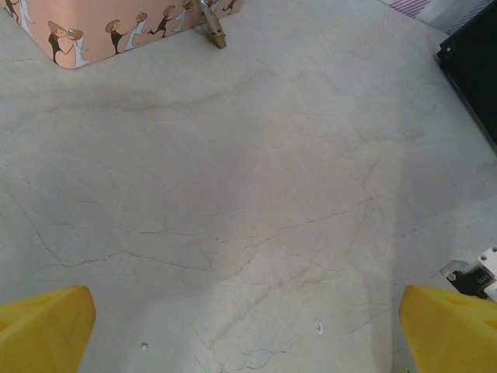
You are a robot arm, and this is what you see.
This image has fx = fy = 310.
pre-approach TCP alignment for the padlock located at 211,27 (meters; use signs: + is right and down):
(-0.032, -0.083)
the padlock located at 211,27 forward offset from the fingertips along the approach axis (meters):
0.272
